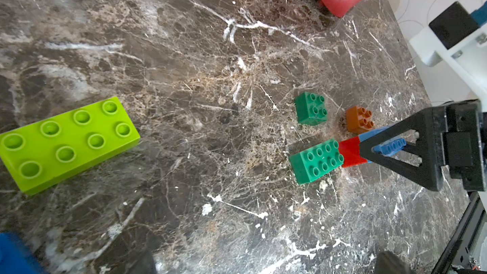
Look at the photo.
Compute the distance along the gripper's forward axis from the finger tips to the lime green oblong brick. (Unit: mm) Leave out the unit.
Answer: 55
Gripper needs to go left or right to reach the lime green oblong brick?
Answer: left
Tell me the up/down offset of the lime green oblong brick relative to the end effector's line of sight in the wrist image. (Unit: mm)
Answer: 24 up
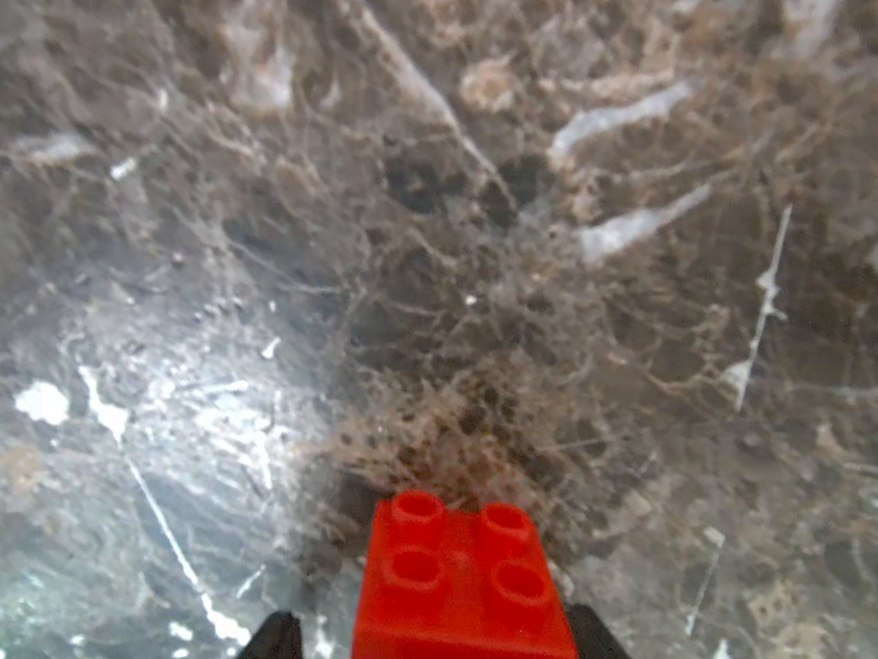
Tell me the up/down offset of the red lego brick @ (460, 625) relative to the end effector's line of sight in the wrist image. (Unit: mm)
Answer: 21 up
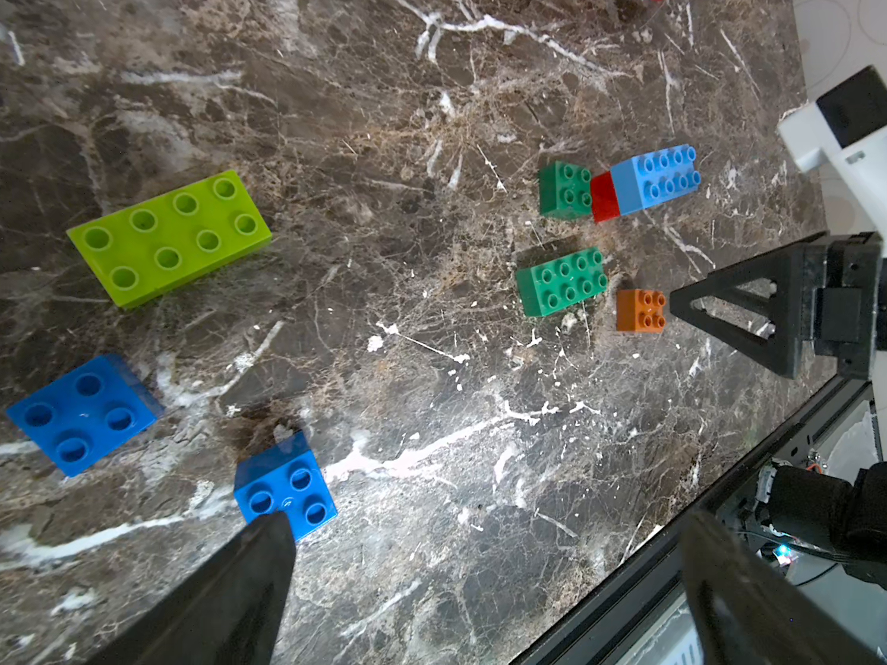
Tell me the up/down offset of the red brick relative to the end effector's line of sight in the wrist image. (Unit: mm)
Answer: 23 up
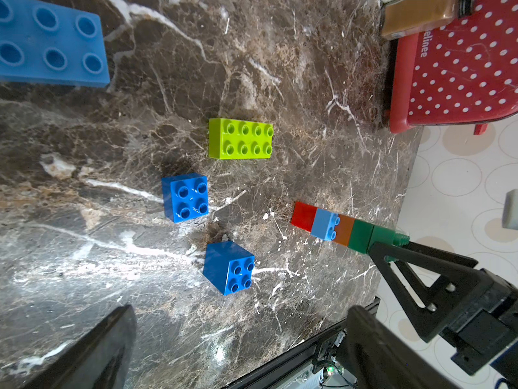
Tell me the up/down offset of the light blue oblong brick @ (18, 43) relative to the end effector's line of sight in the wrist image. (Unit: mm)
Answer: 101 up
